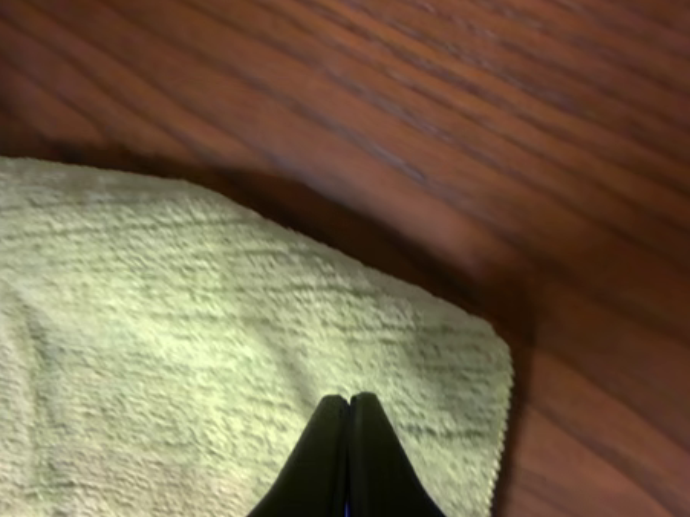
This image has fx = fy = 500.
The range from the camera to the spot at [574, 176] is 12.3 cm.
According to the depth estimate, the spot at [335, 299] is 12.5 cm from the camera.
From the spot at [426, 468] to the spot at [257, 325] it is 5.8 cm.
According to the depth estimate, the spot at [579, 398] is 12.9 cm from the camera.
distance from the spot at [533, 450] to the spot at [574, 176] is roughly 7.3 cm
